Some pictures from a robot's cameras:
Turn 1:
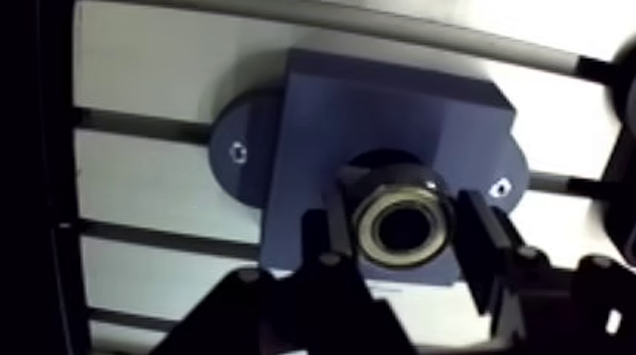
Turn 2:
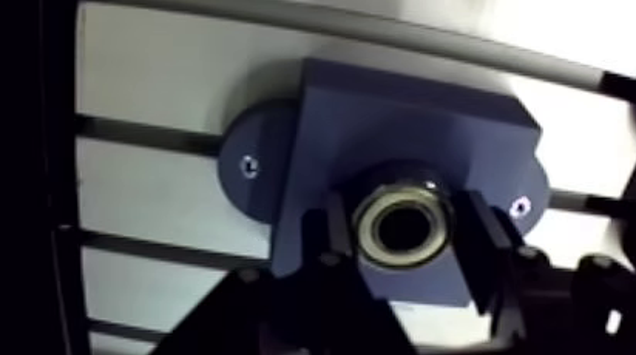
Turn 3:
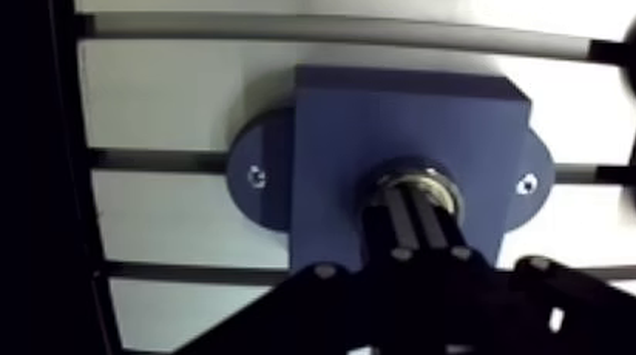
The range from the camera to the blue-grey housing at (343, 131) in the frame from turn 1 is 0.186m.
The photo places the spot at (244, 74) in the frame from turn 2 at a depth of 0.189m.
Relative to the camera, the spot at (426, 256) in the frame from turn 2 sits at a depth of 0.182m.
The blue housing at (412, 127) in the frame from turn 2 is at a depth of 0.173m.
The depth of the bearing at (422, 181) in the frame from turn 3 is 0.182m.
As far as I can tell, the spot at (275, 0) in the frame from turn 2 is 0.182m from the camera.
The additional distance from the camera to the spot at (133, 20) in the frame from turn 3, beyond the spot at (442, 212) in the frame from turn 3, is 0.025m.
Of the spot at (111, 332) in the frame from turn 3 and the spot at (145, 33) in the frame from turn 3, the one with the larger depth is the spot at (111, 332) in the frame from turn 3.
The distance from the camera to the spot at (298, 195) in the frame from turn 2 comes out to 0.182m.
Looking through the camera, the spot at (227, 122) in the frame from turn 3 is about 0.204m away.
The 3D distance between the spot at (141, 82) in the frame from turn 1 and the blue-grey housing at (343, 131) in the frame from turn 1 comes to 0.074m.
